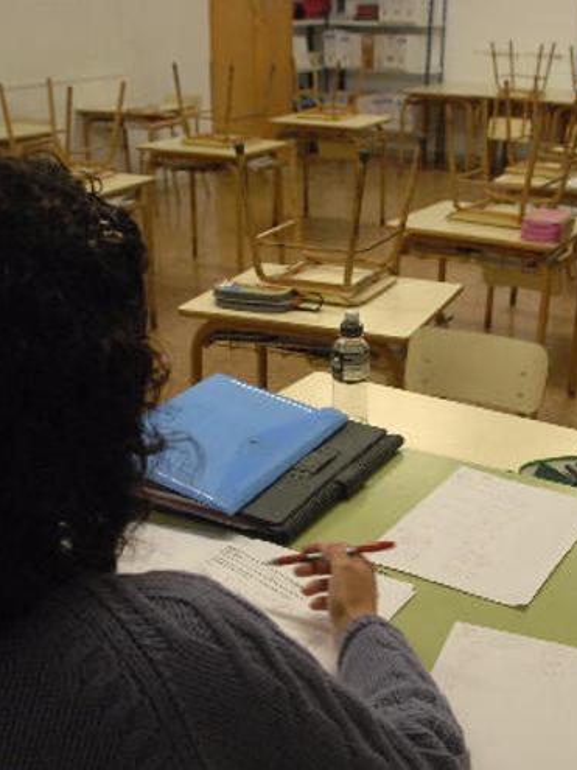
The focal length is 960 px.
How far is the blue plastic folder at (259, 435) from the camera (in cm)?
147.9
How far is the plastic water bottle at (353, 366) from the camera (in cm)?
200.2
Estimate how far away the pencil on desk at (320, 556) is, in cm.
122.1
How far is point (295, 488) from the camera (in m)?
1.381
